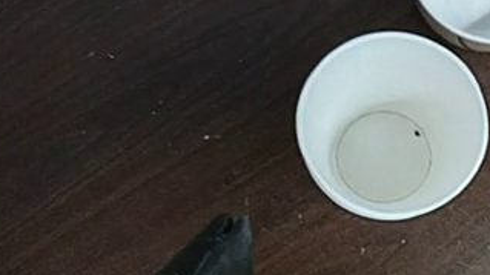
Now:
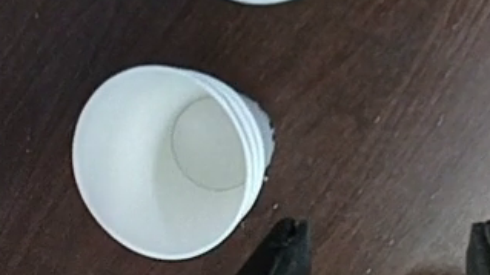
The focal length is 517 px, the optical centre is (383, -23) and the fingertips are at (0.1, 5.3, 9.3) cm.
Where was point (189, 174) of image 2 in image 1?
[343, 175]
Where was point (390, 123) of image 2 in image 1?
out of view
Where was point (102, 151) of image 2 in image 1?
[320, 105]
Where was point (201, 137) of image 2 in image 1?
[369, 148]
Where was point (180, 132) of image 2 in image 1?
[350, 135]
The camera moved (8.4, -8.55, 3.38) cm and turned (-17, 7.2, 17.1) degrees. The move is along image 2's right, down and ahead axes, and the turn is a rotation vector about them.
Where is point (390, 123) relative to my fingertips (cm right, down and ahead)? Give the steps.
Match in image 1: out of view, so can't triangulate
Depth by eye ≈ 34.9 cm
Right of the camera ≈ 0.5 cm
Down from the camera ≈ 10.1 cm
Offset = (right, down, depth) - fingertips = (0.5, 10.1, 34.9) - (0.1, 5.3, 9.3) = (0.4, 4.8, 25.6) cm
Between the fingers? no
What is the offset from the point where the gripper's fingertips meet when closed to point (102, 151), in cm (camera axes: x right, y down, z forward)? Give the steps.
Match in image 1: (320, 105)
Lens distortion: too large to triangulate
Depth by eye ≈ 21.4 cm
Right of the camera ≈ -13.5 cm
Down from the camera ≈ 8.4 cm
Offset = (right, down, depth) - fingertips = (-13.5, 8.4, 21.4) - (0.1, 5.3, 9.3) = (-13.6, 3.1, 12.1) cm
Between the fingers? no
